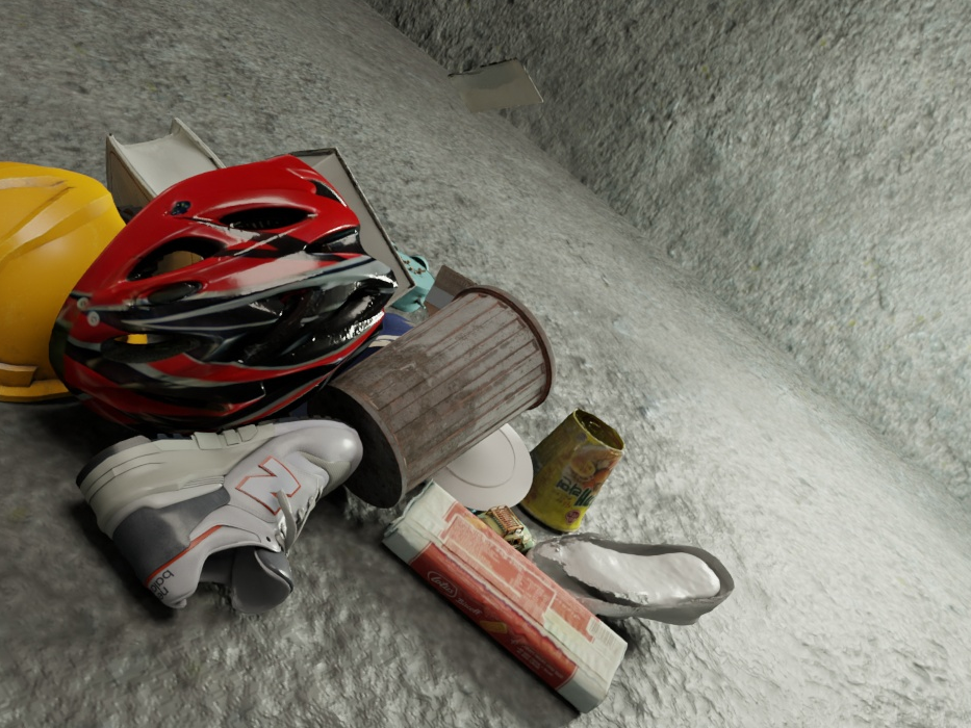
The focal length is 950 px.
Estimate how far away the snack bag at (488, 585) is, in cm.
82.0
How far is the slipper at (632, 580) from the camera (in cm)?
92.8
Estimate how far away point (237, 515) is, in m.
0.642
